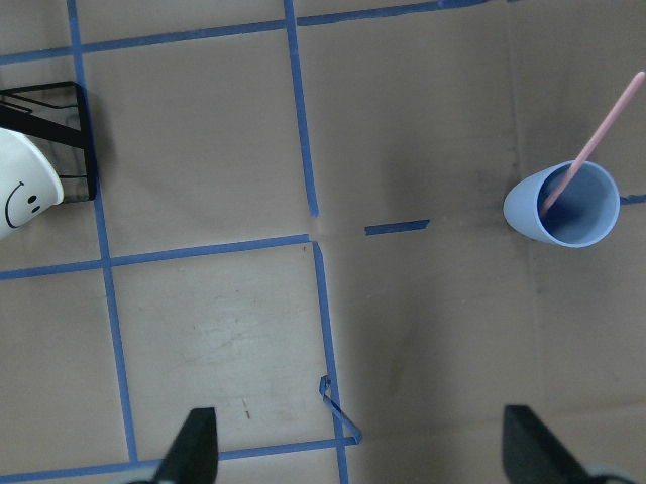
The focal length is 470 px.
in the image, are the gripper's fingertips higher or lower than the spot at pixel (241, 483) higher
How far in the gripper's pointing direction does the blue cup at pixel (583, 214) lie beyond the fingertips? 30.7 centimetres
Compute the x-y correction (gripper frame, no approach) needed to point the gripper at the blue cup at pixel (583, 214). 24.3 centimetres right / 5.5 centimetres up
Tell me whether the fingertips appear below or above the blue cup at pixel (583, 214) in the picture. below
